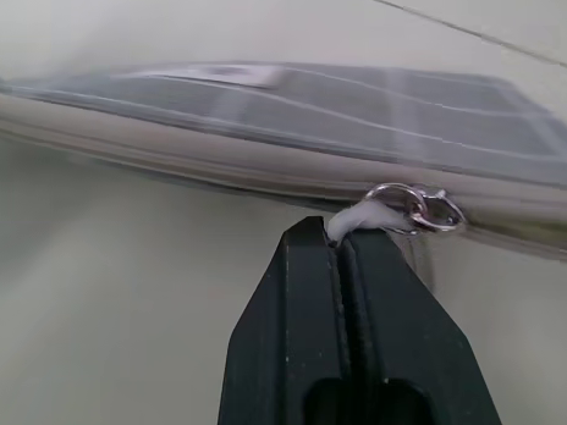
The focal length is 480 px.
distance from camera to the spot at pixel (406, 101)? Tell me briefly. Looks like 129 mm.
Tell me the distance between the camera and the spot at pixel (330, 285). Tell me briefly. The spot at pixel (330, 285) sits about 70 mm away.
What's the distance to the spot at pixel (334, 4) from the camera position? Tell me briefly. About 254 mm.
